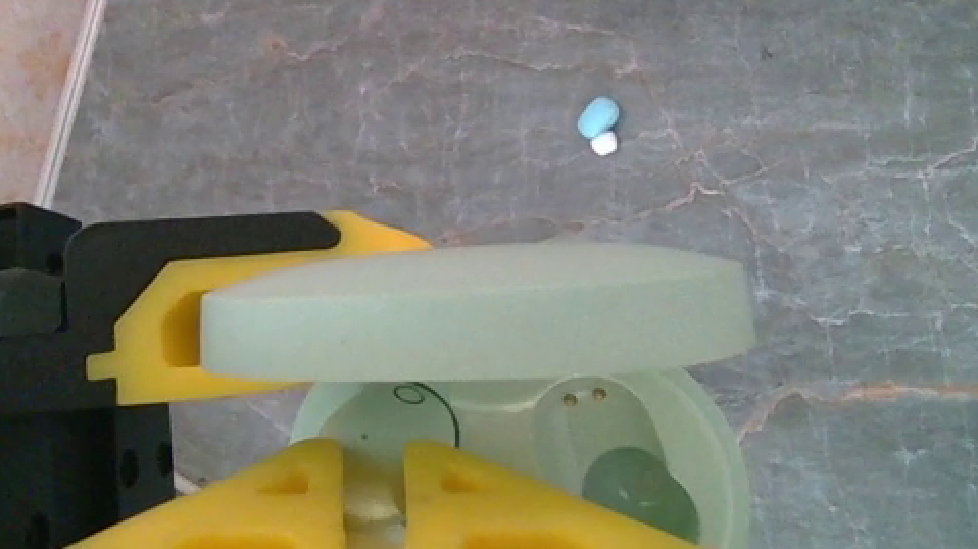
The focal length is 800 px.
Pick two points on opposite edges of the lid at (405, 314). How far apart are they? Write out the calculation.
True size ≈ 5.1 cm
Edges: (200, 319), (749, 306)
Apparent size = √((749 − 200)² + (319 − 306)²) = 549 px
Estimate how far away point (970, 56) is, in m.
0.314
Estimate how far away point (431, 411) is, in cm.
9.5
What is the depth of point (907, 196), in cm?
31.9
